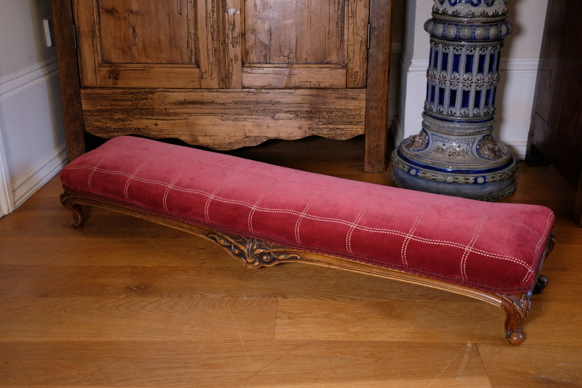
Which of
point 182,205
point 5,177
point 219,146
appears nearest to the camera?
point 182,205

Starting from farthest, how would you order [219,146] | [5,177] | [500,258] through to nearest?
1. [219,146]
2. [5,177]
3. [500,258]

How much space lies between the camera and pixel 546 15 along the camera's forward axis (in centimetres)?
250

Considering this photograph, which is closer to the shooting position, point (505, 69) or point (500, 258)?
point (500, 258)

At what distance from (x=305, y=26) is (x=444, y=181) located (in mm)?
828

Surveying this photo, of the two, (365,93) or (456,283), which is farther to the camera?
(365,93)

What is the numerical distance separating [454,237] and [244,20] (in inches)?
53.8

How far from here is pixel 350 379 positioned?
1350 millimetres

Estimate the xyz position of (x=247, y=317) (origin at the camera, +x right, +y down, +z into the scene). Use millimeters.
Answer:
(-117, 330, 1586)

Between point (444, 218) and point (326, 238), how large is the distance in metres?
0.31

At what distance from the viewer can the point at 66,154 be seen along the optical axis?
2666 millimetres

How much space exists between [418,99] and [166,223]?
4.49 ft

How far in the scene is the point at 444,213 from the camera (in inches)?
59.9

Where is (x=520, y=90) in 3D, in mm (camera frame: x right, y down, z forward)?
(1028, -463, 2656)

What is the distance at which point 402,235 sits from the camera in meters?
1.47

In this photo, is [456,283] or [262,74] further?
[262,74]

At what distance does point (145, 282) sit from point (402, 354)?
78 cm

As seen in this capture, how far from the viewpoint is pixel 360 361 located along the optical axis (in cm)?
141

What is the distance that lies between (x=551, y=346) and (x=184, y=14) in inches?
70.1

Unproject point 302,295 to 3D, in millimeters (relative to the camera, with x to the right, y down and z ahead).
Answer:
(34, 290, 1692)

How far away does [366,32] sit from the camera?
2373mm

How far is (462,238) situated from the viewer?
143cm

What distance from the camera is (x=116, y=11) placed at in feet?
7.82
